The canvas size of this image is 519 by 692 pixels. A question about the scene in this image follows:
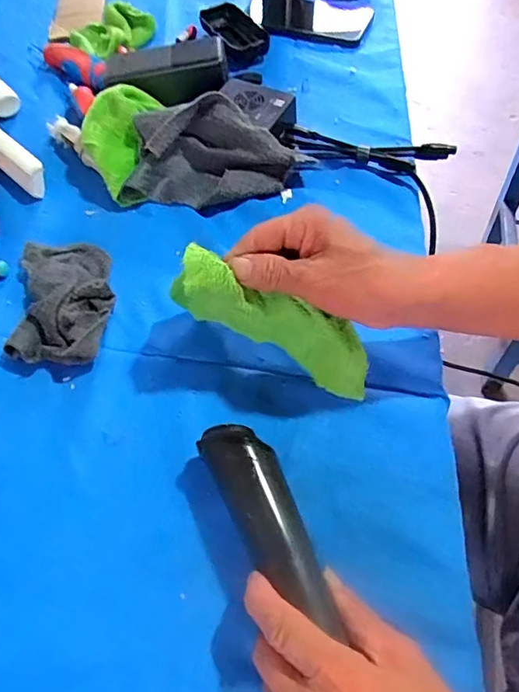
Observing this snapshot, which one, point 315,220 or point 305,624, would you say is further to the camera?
point 315,220

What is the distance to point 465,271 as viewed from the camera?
307mm

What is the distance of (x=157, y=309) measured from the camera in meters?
0.42

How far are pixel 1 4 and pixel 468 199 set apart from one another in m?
1.05

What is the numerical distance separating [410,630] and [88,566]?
0.20 m

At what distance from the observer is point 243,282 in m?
0.34

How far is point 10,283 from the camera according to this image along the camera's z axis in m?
0.44

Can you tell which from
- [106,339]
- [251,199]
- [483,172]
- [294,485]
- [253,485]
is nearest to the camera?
[253,485]

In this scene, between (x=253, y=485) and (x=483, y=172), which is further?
(x=483, y=172)

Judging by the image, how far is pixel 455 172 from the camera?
1.30 meters

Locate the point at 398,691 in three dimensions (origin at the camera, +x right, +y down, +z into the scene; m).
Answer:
(0.066, 0.163, 0.238)

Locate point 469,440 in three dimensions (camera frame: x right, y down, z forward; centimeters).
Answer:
(19.5, 8.8, 46.7)

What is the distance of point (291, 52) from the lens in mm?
603

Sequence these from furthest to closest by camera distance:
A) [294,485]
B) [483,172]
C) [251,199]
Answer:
[483,172]
[251,199]
[294,485]

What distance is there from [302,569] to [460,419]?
0.26m

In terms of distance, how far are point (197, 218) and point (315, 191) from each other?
0.12 m

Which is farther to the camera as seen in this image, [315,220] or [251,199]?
[251,199]

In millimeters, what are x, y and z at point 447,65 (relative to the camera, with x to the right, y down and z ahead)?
(536, -798, 1428)

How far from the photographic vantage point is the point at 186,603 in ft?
1.01

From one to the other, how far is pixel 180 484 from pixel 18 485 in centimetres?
11.5

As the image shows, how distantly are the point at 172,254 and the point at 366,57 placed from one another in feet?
1.16

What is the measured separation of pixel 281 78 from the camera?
581mm

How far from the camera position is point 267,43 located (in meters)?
0.59
